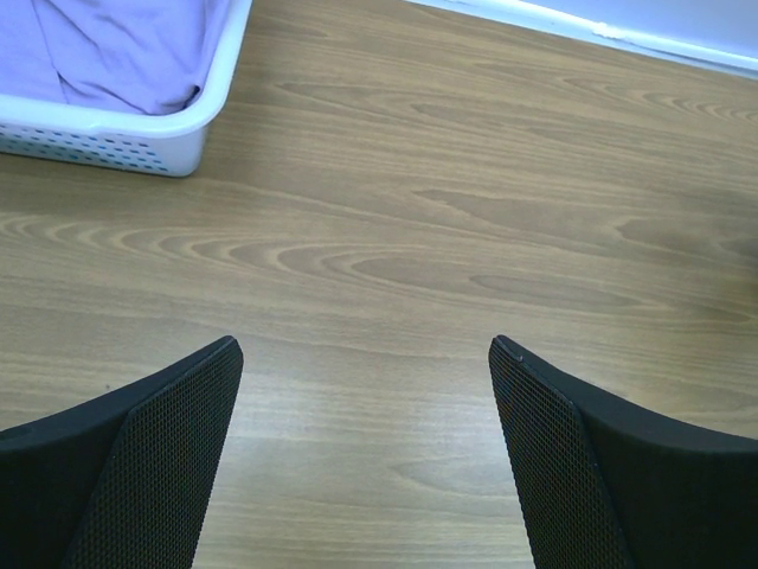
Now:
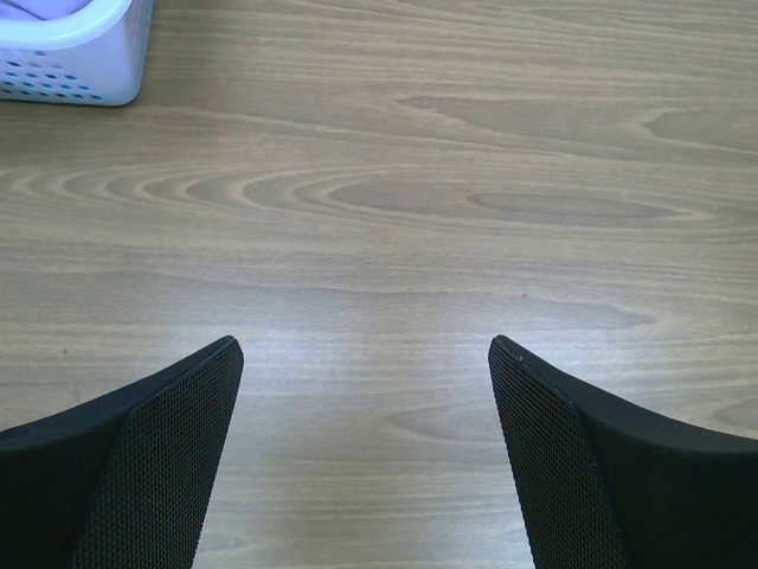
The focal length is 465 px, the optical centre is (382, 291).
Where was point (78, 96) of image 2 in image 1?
[148, 167]
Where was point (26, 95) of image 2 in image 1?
[103, 162]
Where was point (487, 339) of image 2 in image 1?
[482, 402]
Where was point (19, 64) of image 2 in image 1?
[114, 141]
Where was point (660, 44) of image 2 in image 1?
[628, 164]
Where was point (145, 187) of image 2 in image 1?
[193, 247]
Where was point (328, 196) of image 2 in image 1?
[351, 267]
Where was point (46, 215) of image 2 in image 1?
[104, 264]
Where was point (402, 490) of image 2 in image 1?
[403, 535]
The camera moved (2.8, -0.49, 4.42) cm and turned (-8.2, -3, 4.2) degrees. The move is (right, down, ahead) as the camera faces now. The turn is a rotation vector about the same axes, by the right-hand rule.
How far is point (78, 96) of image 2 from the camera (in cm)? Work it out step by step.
Same point in image 1: (148, 167)
Lens distortion: small
With the camera's turn undone = (148, 167) rotated by (8.2, 3, -4.2) degrees = (157, 114)
Disparity in x = 157 - 78 = 79 px
Pixels from centre = 157 - 382 = -225 px
Depth = (focal length * move right - pixels from centre * move ahead) / disparity = (465 * 2.8 - (-225) * 4.42) / 79 = (1302 - (-994.5)) / 79 = 2296.5 / 79 = 29.1 cm
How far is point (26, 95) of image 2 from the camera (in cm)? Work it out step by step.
Same point in image 1: (103, 162)
Lens distortion: small
With the camera's turn undone = (103, 162) rotated by (8.2, 3, -4.2) degrees = (112, 113)
Disparity in x = 112 - 26 = 86 px
Pixels from centre = 112 - 382 = -270 px
Depth = (focal length * move right - pixels from centre * move ahead) / disparity = (465 * 2.8 - (-270) * 4.42) / 86 = (1302 - (-1193.4)) / 86 = 2495.4 / 86 = 29.0 cm
